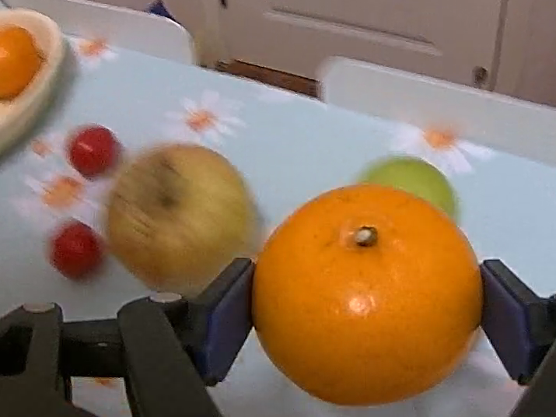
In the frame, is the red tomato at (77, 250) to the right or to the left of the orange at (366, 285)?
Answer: left
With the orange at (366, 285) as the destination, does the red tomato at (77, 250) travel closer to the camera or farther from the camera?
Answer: closer
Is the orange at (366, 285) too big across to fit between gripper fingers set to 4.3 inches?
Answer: no
